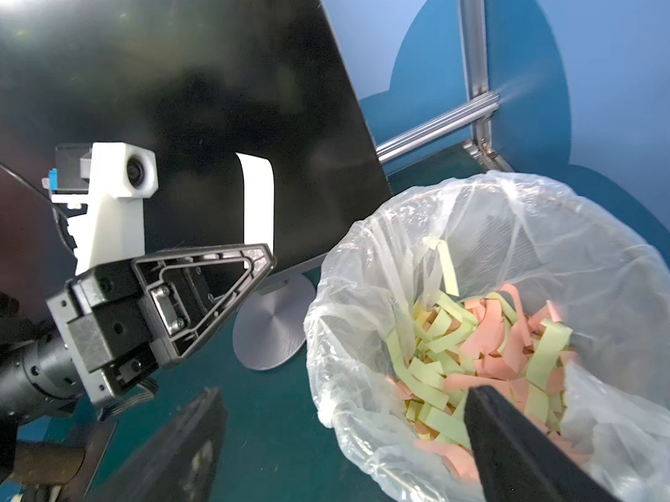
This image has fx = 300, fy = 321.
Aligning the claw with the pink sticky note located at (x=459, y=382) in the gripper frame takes 0.137 m to the right and 0.200 m down.
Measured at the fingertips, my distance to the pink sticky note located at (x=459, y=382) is 0.300 m.
